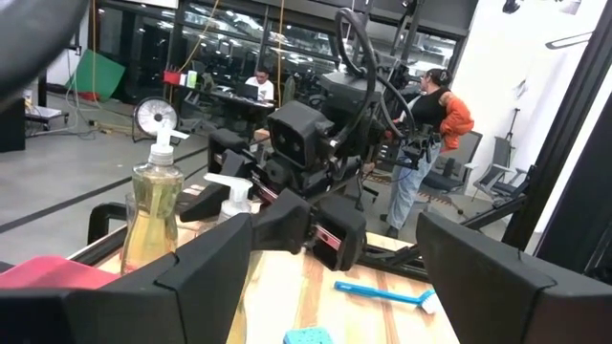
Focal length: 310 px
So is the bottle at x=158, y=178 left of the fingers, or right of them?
left

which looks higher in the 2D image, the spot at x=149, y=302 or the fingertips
the fingertips

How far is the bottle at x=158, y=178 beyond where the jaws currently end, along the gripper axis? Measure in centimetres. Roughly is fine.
approximately 26 centimeters

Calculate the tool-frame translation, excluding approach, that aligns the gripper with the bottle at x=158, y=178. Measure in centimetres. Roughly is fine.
left 20 centimeters; down 8 centimeters

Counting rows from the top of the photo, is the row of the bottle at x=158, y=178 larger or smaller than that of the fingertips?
smaller

